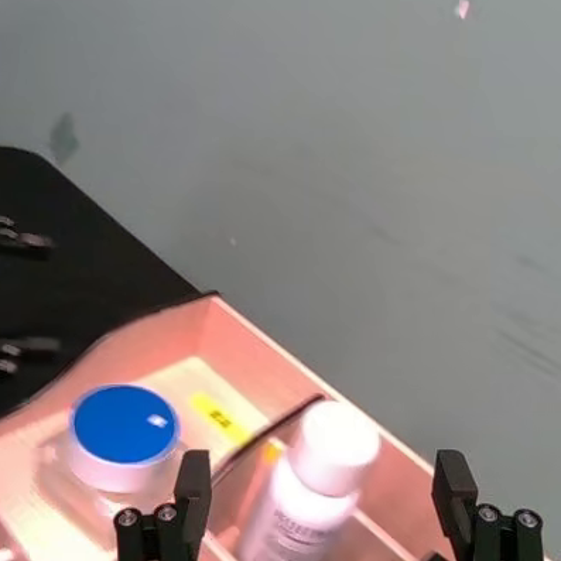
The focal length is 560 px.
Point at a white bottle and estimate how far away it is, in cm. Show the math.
Location: (311, 493)
Edges: (271, 475), (348, 518)
Size in the image = sqrt((348 - 271)^2 + (518 - 475)^2) = 88 px
Actual size: about 3.9 cm
Depth = focal length * actual size / size in the image = 560 * 3.9 / 88 = 24.8 cm
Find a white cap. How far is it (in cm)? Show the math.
Location: (334, 451)
Edges: (310, 488), (355, 409)
Size in the image = sqrt((355 - 310)^2 + (488 - 409)^2) = 91 px
Actual size: about 4.0 cm
Depth = focal length * actual size / size in the image = 560 * 4.0 / 91 = 24.6 cm
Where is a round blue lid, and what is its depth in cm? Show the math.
Location: (123, 424)
Edges: (71, 425), (177, 425)
Size in the image = 177 - 71 = 106 px
Actual size: about 5.0 cm
Depth = focal length * actual size / size in the image = 560 * 5.0 / 106 = 26.4 cm
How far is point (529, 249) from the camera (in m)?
0.413
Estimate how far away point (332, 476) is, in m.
0.234
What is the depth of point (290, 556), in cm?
25.6
